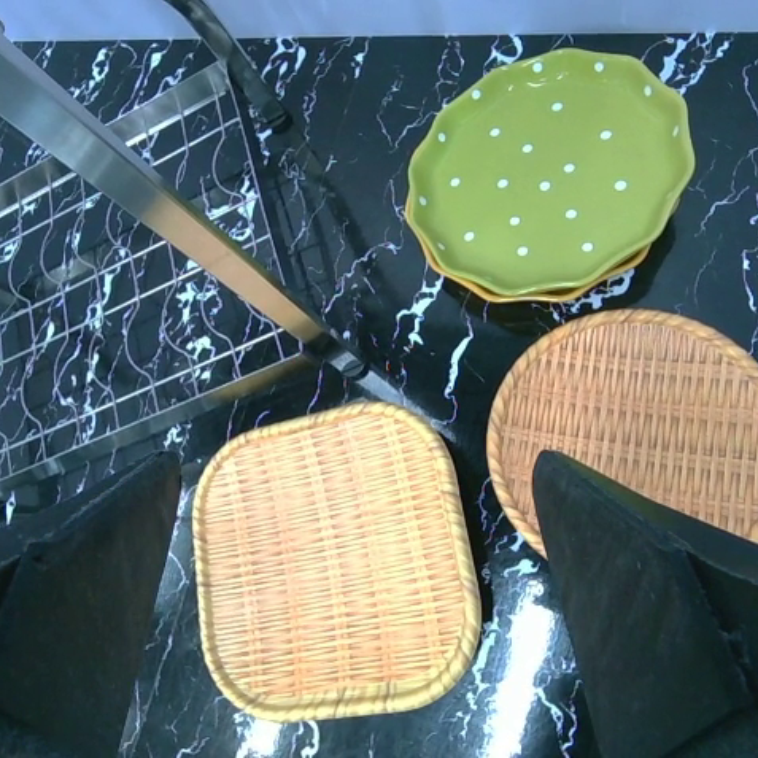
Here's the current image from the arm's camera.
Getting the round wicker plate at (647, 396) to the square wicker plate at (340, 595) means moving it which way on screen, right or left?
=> left
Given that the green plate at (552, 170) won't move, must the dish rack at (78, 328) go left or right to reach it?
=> right
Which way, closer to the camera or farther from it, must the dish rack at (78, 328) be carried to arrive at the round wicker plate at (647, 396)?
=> closer
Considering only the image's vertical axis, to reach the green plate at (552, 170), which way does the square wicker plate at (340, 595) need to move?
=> up
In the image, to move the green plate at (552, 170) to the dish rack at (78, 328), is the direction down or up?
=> down
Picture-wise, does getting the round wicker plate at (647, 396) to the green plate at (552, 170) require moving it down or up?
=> up
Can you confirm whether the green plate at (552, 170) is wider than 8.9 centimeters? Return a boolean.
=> True
